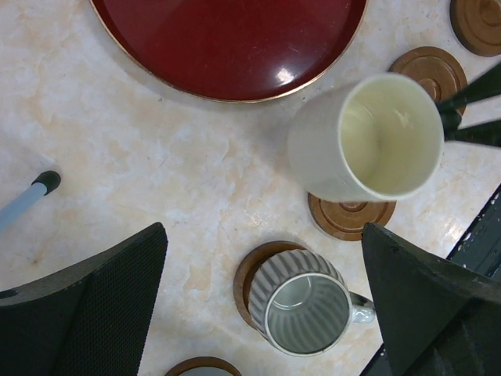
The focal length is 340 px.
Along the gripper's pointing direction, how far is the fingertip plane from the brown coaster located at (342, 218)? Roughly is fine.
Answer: 15cm
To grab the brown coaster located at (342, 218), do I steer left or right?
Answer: right
